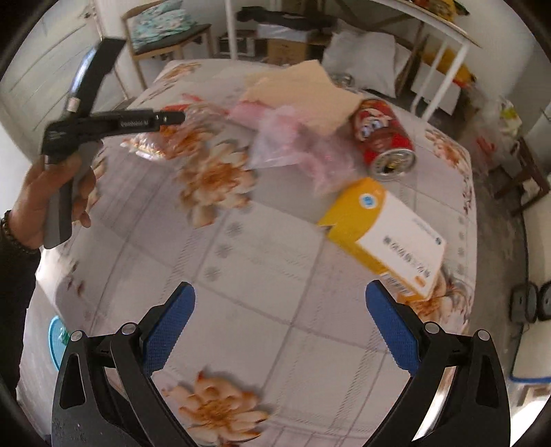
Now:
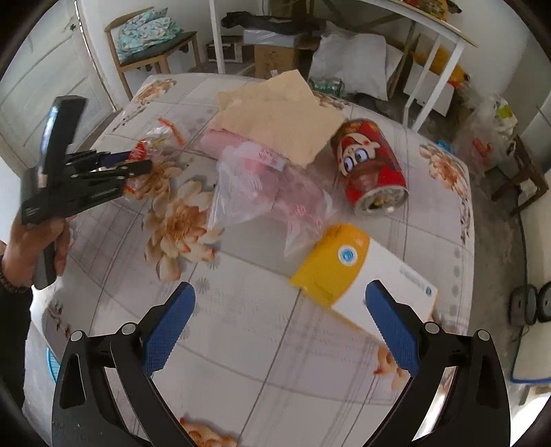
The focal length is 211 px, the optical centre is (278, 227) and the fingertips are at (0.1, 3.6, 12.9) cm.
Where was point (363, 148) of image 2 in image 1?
[378, 119]
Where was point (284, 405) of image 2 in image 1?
[310, 351]
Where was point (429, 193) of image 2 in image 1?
[434, 169]
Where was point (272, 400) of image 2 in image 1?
[298, 345]
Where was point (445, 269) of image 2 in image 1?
[451, 231]
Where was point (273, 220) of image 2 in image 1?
[301, 174]
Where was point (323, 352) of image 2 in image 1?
[348, 294]
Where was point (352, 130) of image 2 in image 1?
[367, 106]
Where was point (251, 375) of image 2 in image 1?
[279, 317]
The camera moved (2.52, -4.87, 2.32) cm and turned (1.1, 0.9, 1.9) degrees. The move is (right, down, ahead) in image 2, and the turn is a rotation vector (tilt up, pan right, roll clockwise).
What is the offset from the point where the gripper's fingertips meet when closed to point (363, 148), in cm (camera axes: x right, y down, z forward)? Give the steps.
Same point in image 1: (378, 119)
Lens distortion: too large to triangulate
Depth by eye ≈ 18.9 cm
Right of the camera ≈ 8.6 cm
Down from the camera ≈ -8.0 cm
From the fingertips = (right, down, depth) - fingertips = (8.6, -8.0, 18.9) - (0.1, 3.6, 12.9) = (8.5, -11.6, 6.0) cm
Between the fingers? no
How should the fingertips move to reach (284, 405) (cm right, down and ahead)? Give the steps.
Same point in image 1: (310, 351)
Lens distortion: too large to triangulate
Depth by eye ≈ 13.6 cm
Right of the camera ≈ 0.6 cm
Down from the camera ≈ 15.6 cm
From the fingertips = (right, down, depth) - fingertips = (0.6, 15.6, 13.6) - (0.1, 3.6, 12.9) = (0.5, 12.0, 0.7) cm
Between the fingers? no
